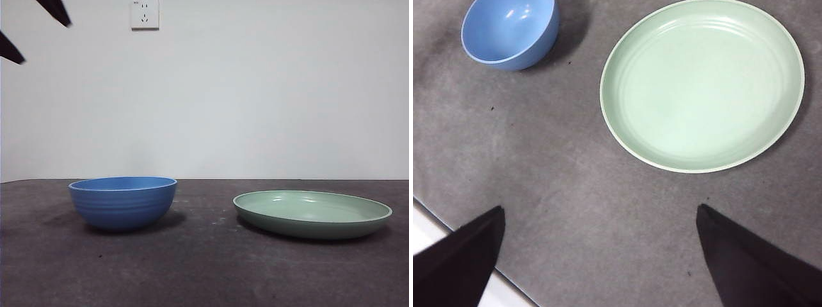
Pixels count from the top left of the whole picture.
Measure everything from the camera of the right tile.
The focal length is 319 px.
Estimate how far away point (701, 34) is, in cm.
37.2
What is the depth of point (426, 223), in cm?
40.2
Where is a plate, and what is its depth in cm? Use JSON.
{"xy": [701, 83], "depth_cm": 34.8}
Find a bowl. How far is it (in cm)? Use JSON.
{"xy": [510, 21], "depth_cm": 46.2}
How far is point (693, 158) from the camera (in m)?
0.32
